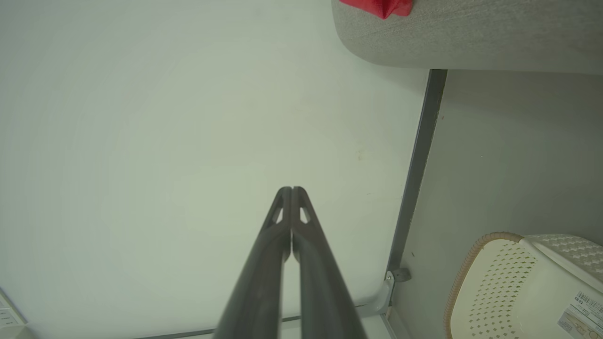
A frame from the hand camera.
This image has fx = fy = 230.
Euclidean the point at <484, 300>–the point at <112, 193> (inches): 33.7
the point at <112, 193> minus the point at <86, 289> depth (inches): -4.9
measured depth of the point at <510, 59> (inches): 7.2
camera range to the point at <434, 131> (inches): 24.8
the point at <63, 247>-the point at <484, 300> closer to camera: point at <484, 300>
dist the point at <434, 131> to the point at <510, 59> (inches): 19.2
